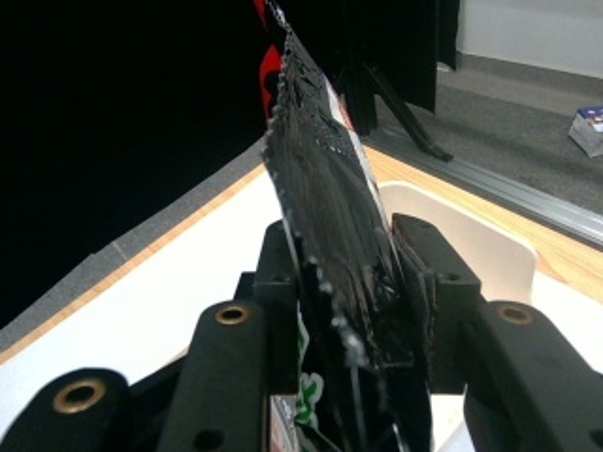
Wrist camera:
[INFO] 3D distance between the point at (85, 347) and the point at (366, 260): 15.8 inches.
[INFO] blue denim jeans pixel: Blue denim jeans not visible.
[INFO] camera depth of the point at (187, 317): 15.5 inches.
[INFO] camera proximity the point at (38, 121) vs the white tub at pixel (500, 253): The white tub at pixel (500, 253).
